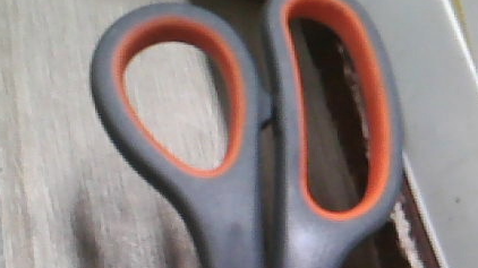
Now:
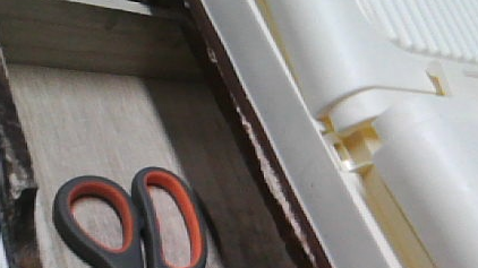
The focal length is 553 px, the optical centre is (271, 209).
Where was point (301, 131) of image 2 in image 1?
[454, 102]
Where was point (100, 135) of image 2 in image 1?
hidden
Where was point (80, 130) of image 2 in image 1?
[87, 47]
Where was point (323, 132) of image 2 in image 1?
out of view
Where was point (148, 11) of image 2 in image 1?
out of view
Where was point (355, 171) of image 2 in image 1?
out of view
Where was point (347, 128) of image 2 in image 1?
out of view
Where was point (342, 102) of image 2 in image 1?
out of view
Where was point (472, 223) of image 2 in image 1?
out of view
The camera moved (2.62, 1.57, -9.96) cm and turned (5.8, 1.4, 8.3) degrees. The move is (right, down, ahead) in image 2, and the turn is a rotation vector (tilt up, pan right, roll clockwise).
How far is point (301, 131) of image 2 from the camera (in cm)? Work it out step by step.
Match in image 1: (454, 102)
Lens distortion: small
Without the rotation = (454, 102) rotated by (-5.8, -1.4, -8.3) degrees = (423, 136)
Disparity in x = 423 - 301 = 122 px
Pixels from centre = 423 - 271 = 152 px
Depth = (focal length * move right - pixels from centre * move ahead) / disparity = (553 * 2.62 - 152 * (-9.96)) / 122 = (1448.86 - (-1513.92)) / 122 = 2962.78 / 122 = 24.3 cm
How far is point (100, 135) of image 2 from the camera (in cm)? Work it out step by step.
Match in image 1: hidden, so can't triangulate
Depth ≈ 32.0 cm
